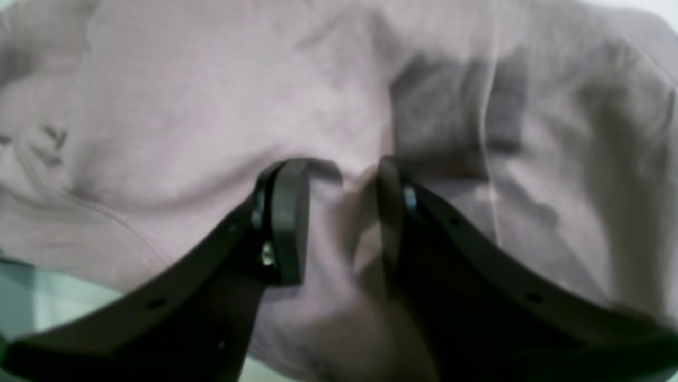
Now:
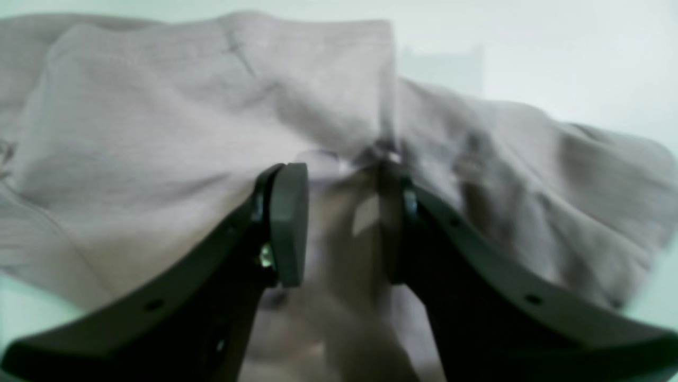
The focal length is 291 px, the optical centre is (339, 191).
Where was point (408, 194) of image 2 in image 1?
on the gripper
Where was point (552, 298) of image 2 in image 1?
on the gripper
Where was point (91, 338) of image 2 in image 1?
on the gripper
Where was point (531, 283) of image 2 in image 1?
on the gripper
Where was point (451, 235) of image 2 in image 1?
on the gripper
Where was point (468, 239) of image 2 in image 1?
on the gripper
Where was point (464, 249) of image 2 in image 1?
on the gripper
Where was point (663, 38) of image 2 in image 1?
out of view
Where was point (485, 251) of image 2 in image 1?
on the gripper
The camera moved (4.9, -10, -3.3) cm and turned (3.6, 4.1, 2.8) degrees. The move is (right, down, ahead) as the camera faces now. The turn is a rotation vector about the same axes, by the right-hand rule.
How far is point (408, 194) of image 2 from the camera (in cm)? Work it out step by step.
In image 1: it moves with the camera, so can't triangulate
Depth ~ 8.6 cm
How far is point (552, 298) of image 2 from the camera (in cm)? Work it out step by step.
In image 1: it moves with the camera, so can't triangulate
Depth ~ 5.2 cm
